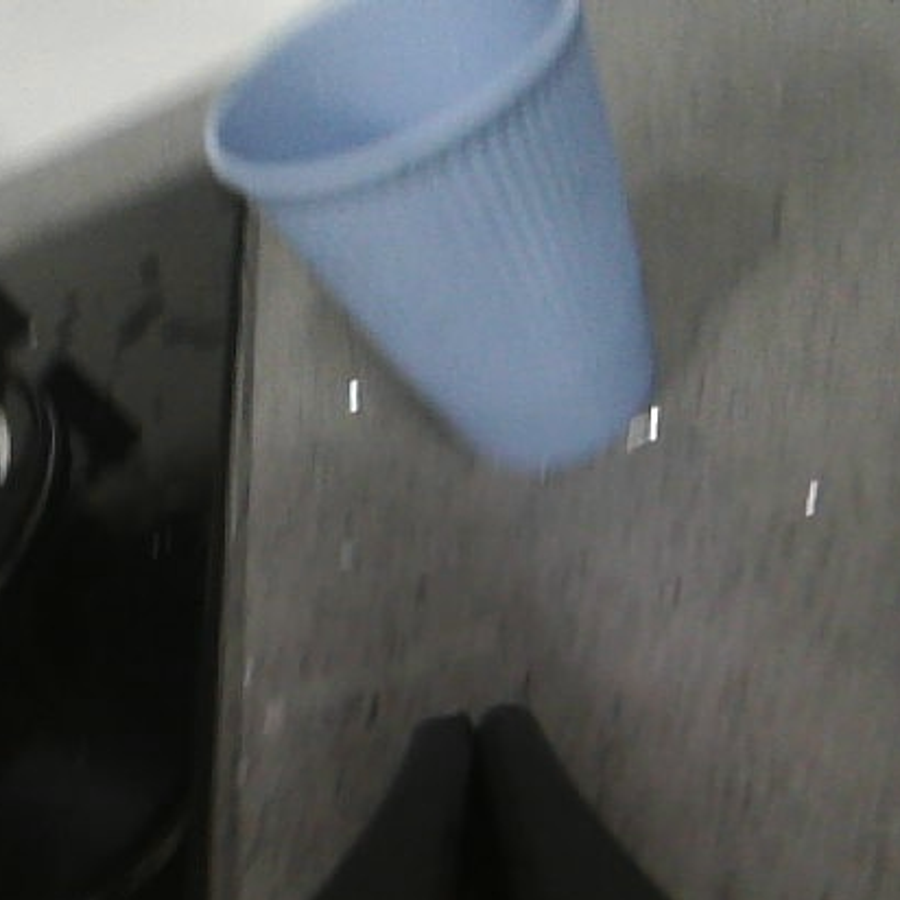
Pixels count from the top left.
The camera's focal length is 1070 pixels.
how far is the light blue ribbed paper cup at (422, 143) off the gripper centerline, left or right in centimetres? left by 0.9
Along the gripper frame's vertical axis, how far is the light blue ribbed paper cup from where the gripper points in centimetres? up by 6.4
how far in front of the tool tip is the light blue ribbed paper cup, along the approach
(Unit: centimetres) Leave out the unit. 8.4
